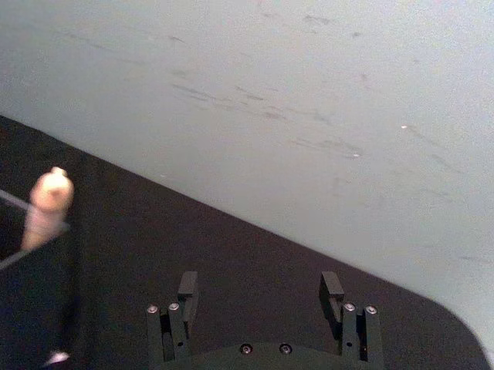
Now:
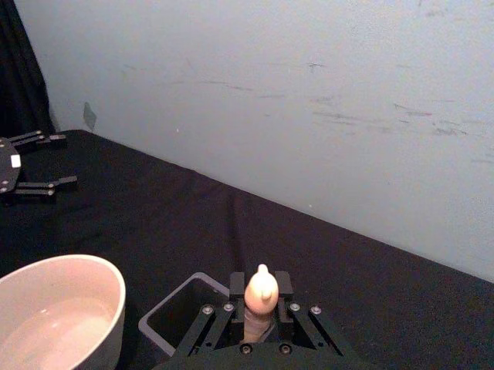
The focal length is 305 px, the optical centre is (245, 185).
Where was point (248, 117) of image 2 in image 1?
[107, 80]
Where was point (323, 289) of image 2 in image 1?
[158, 243]
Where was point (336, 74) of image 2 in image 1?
[192, 51]
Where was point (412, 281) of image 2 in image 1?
[238, 240]
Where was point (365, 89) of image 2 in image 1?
[215, 69]
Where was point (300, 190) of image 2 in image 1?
[154, 160]
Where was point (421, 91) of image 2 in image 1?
[256, 78]
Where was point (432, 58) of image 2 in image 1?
[265, 52]
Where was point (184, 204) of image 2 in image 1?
[22, 161]
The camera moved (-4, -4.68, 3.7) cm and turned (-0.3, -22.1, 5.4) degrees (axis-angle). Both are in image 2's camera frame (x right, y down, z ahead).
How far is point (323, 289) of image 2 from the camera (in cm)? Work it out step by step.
In image 1: (158, 243)
Lens distortion: small
With the camera's turn undone = (158, 243) rotated by (0.3, 22.1, -5.4) degrees = (283, 242)
Shift in y = 242 - 289 = -47 px
Pixels from centre = 242 - 185 = 57 px
Depth = (focal length * move down - pixels from centre * move ahead) / shift = (305 * (-4.68) - 57 * 3.7) / (-47) = (-1427.4 - 210.9) / (-47) = -1638.3 / (-47) = 34.9 cm
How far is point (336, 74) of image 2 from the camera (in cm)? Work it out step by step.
In image 1: (192, 51)
Lens distortion: small
With the camera's turn undone = (192, 51) rotated by (0.3, 22.1, -5.4) degrees = (298, 49)
Shift in x = 298 - 336 = -38 px
Pixels from centre = 298 - 245 = 53 px
Depth = (focal length * move right - pixels from centre * move ahead) / shift = (305 * (-4) - 53 * 3.7) / (-38) = (-1220 - 196.1) / (-38) = -1416.1 / (-38) = 37.3 cm
